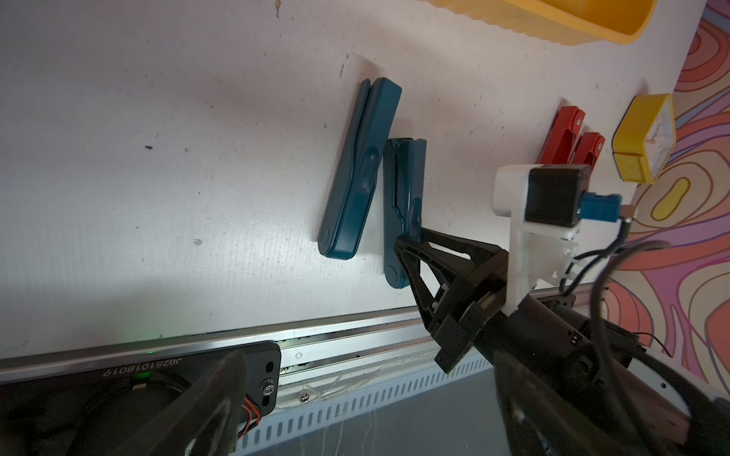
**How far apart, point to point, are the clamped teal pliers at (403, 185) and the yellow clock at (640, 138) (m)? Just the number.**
0.477

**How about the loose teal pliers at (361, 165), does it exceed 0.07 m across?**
No

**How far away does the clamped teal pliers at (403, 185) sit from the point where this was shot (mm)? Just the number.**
230

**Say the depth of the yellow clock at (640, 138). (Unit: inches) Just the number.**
16.7

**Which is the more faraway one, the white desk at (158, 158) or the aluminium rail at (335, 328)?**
aluminium rail

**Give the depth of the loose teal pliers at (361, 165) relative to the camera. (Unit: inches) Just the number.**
7.9

